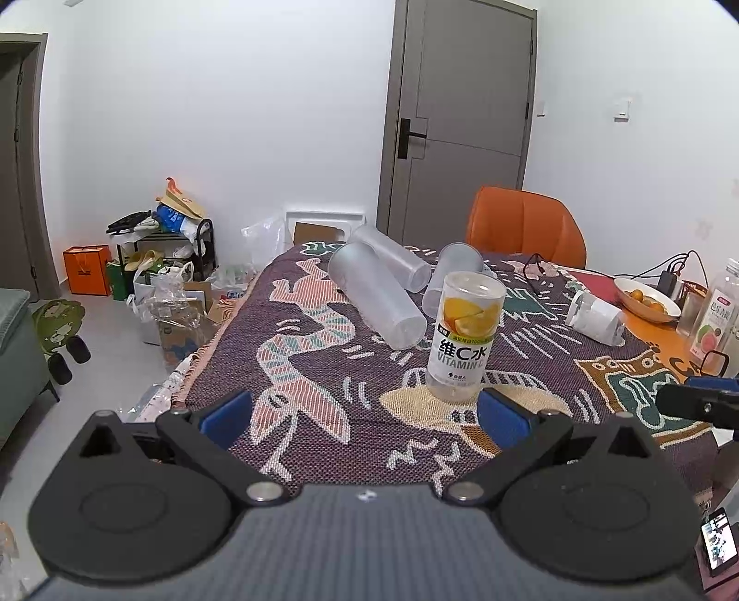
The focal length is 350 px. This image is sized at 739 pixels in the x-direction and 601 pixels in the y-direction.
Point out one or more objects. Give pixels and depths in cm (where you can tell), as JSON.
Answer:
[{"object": "orange chair", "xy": [527, 227], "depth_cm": 105.8}, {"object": "patterned cloth", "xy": [324, 352], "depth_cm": 40.9}, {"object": "grey door", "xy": [462, 116], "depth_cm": 167.6}, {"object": "bottle", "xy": [716, 319]}]

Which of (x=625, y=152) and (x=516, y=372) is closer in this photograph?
(x=516, y=372)

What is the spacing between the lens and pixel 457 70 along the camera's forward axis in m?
1.548

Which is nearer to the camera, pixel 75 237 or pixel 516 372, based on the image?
pixel 516 372

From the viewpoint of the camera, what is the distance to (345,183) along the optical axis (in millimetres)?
1857

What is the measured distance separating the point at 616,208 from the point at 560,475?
146.5 centimetres

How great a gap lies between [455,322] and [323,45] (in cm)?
188.2

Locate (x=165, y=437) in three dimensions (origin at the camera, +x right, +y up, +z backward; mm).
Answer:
(-55, -35, -78)

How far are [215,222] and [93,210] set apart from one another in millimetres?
978

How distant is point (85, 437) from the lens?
0.064 m

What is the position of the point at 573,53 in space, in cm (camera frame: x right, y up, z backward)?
(104.7, 128.8, -112.9)

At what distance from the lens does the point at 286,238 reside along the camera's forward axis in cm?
185.3

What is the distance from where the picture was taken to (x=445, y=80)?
1576 mm

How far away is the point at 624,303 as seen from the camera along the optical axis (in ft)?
2.078

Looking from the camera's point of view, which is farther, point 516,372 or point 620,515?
point 516,372

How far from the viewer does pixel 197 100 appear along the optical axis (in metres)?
1.536

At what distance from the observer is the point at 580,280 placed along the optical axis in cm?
74.5

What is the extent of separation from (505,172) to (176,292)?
73.31 inches
